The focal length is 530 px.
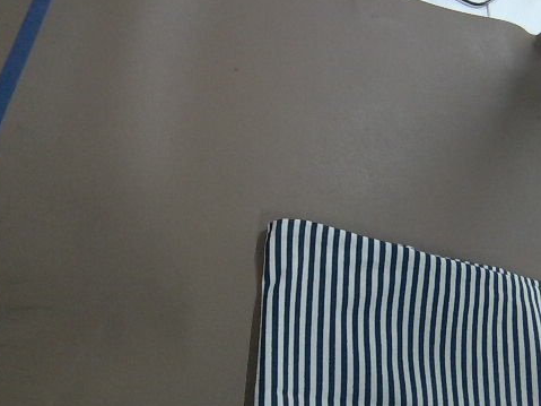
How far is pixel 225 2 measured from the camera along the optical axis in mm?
355

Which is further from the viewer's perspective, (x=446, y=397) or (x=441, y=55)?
(x=441, y=55)

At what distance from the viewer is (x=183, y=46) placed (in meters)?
0.331

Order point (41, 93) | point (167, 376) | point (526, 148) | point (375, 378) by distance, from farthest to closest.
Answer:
point (526, 148) > point (41, 93) > point (375, 378) > point (167, 376)

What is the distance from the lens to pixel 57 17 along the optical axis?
0.315 meters

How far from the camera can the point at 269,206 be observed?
301 millimetres

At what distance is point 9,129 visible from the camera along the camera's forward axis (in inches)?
10.97

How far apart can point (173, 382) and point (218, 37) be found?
0.213 m

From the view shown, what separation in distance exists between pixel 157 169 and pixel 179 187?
16 millimetres

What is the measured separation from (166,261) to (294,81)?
0.147m

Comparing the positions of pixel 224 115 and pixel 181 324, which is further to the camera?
pixel 224 115

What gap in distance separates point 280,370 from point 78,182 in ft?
0.463

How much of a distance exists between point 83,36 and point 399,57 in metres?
0.215

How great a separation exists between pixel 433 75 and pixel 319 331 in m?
0.213

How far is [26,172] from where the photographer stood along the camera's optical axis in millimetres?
272

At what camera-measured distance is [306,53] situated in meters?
0.356

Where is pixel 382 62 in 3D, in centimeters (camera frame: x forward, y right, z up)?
(37.1, 8.0, 10.0)

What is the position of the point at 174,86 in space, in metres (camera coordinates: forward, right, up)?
(0.317, -0.057, 0.070)

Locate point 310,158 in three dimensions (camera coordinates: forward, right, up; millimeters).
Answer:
(321, 24, 27)

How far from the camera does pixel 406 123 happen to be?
35.3 cm

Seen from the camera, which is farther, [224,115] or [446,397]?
[224,115]

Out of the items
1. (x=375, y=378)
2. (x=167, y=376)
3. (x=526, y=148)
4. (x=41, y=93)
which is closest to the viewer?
(x=167, y=376)

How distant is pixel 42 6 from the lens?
0.316m
